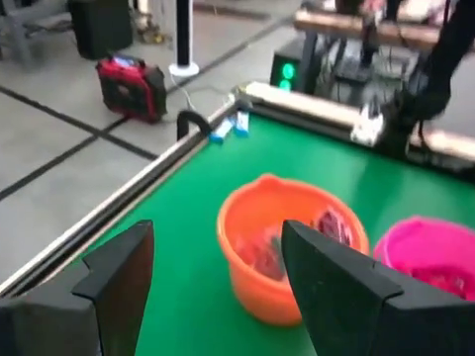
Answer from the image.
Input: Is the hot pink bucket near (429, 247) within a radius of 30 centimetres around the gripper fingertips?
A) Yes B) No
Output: B
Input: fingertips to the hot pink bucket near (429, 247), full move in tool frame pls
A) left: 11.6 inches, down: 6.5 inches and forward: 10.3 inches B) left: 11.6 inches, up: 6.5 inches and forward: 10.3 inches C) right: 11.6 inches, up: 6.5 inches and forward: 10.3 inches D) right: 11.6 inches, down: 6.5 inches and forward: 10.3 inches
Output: D
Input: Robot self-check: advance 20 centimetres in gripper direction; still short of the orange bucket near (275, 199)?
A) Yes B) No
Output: A
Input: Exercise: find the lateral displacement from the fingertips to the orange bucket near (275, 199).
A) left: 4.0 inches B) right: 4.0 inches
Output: B
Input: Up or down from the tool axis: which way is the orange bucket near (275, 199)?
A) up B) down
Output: B
